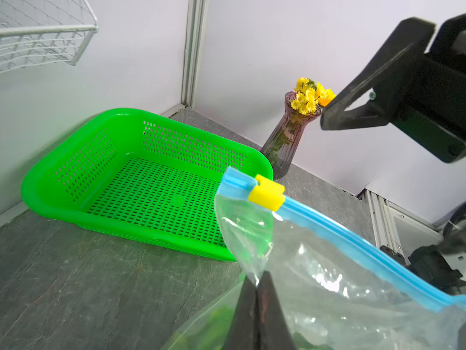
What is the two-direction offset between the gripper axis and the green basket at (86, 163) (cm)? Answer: Left by 30.3 centimeters, then down by 5.9 centimeters.
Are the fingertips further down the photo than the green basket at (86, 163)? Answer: Yes.
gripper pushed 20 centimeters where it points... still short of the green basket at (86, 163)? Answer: Yes.
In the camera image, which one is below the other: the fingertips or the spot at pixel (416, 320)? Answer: The spot at pixel (416, 320).
